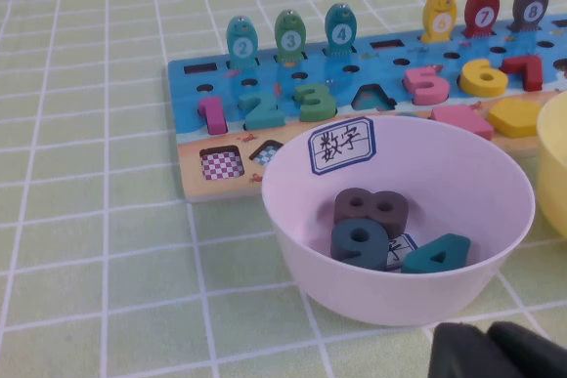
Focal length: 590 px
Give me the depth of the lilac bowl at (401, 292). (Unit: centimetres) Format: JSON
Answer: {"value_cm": 24.3}
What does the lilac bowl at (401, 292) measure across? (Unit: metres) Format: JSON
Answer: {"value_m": 0.110}
